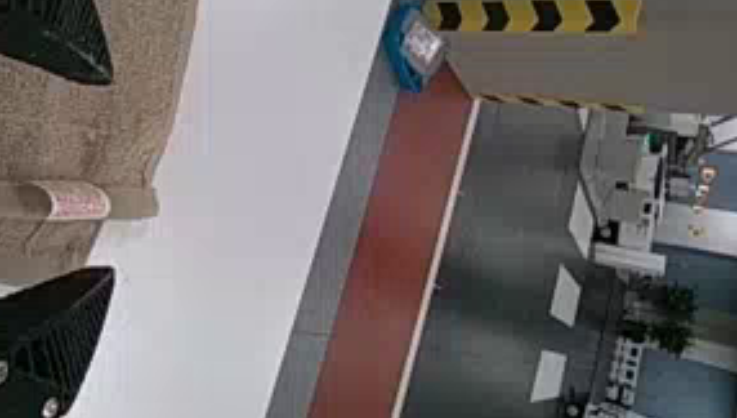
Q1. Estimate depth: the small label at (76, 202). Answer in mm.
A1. approx. 221 mm

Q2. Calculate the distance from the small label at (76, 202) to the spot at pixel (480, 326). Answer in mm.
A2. approx. 4082 mm

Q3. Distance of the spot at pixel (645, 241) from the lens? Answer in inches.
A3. approx. 339.5 in

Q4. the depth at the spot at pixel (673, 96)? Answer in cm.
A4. approx. 238.6 cm

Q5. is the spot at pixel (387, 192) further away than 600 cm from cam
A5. no

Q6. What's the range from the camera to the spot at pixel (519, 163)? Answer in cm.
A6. approx. 427.0 cm

